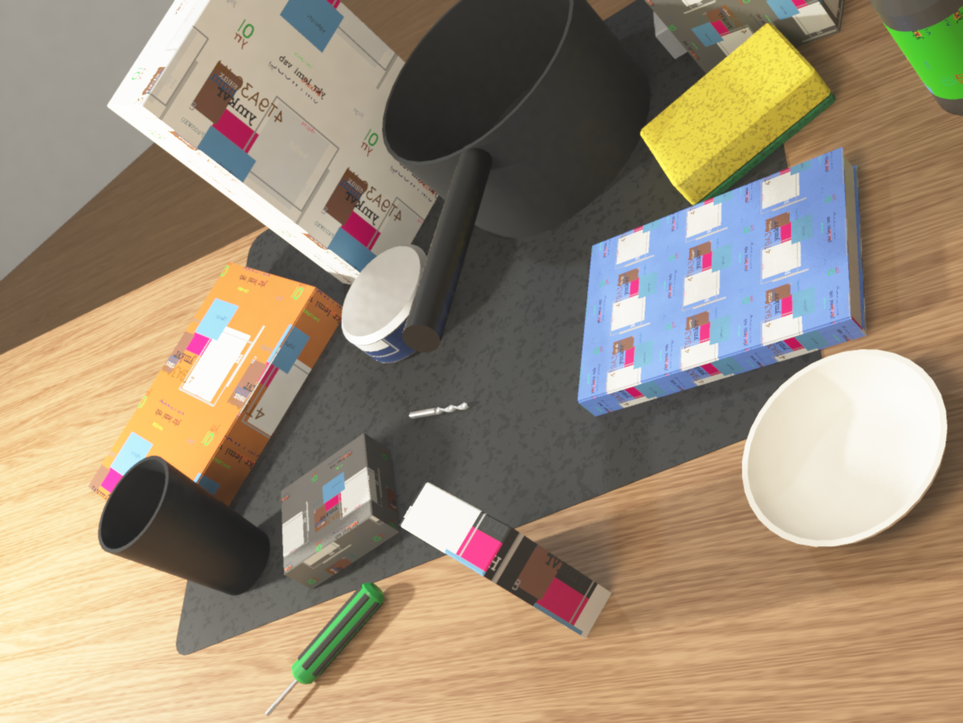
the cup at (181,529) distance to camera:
83.7 centimetres.
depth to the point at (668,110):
80.3 centimetres.
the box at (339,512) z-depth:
82.2 centimetres.
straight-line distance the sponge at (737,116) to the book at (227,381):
45.4 centimetres.
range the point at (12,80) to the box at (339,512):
300.4 centimetres.
